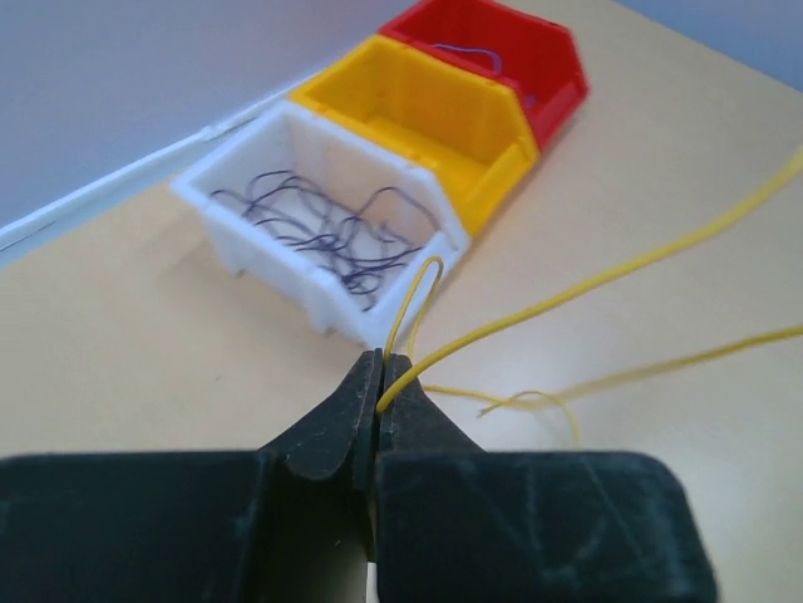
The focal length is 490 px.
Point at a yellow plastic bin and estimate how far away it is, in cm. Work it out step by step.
Position in the image: (456, 122)
Edge pixels: (349, 54), (516, 182)
Span in the image = sqrt((516 - 349)^2 + (182 - 54)^2) = 210 px
True span: about 18.2 cm
Depth = focal length * true span / span in the image = 490 * 18.2 / 210 = 42.5 cm
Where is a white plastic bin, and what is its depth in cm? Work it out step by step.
Position in the image: (291, 138)
Edge pixels: (272, 285), (369, 142)
Span in the image = sqrt((369 - 272)^2 + (285 - 142)^2) = 173 px
True span: about 12.7 cm
Depth = focal length * true span / span in the image = 490 * 12.7 / 173 = 36.0 cm
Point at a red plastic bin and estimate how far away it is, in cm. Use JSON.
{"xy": [540, 63], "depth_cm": 48.5}
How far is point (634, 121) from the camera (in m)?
0.51
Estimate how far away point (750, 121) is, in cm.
52.4
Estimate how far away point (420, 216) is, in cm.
37.1
